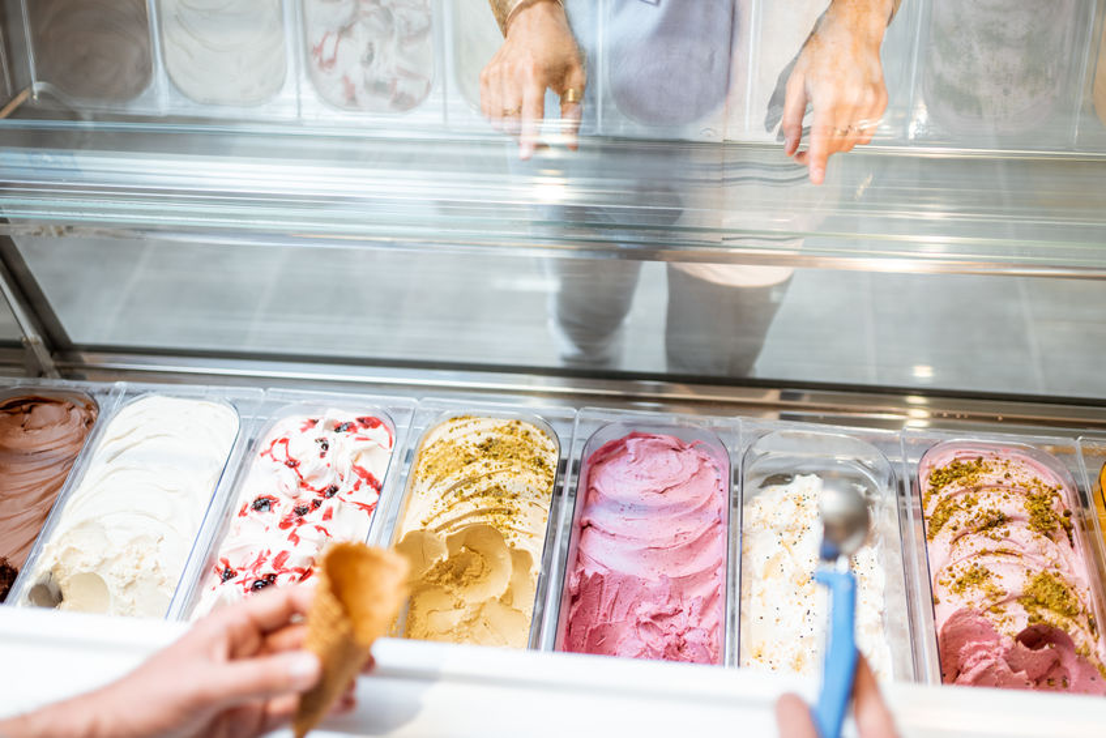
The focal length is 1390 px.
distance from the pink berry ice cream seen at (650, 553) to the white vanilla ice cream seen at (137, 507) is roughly 0.54 meters
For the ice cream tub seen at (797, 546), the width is 0.16 meters.
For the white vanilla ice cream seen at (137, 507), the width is 0.13 meters.
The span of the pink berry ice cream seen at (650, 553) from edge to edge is 0.15 meters.
